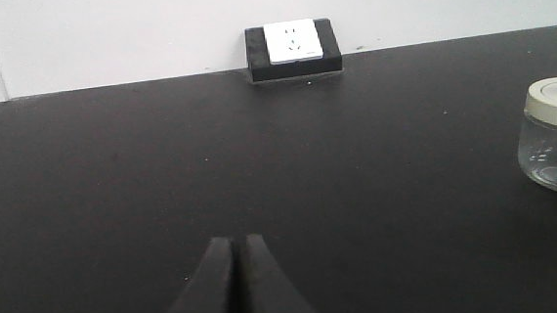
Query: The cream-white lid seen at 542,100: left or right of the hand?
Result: Right for the cream-white lid seen at 542,100.
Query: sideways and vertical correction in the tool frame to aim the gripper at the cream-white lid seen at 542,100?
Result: It's 252 millimetres right and 39 millimetres down in the gripper's frame.
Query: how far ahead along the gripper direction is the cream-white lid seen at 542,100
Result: Around 273 millimetres forward.
